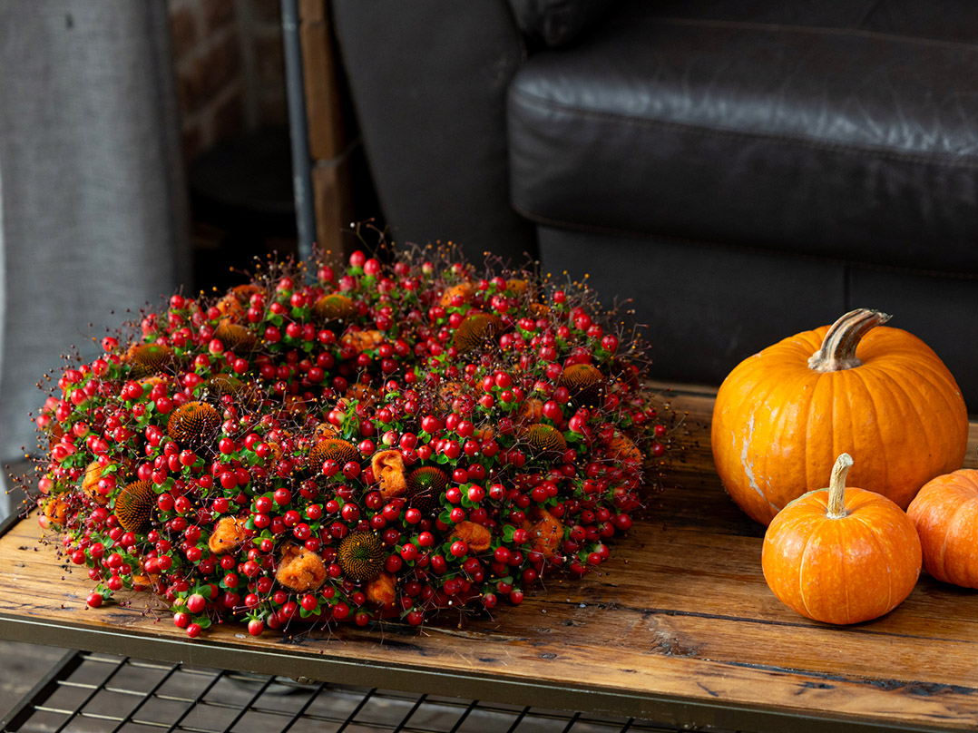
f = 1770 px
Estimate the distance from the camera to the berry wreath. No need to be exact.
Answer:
approx. 101 centimeters
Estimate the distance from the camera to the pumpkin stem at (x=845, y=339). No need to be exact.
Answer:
approx. 107 centimeters
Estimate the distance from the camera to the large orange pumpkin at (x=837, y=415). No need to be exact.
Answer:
approx. 105 centimeters
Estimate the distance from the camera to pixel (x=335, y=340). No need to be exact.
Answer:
approx. 115 centimeters
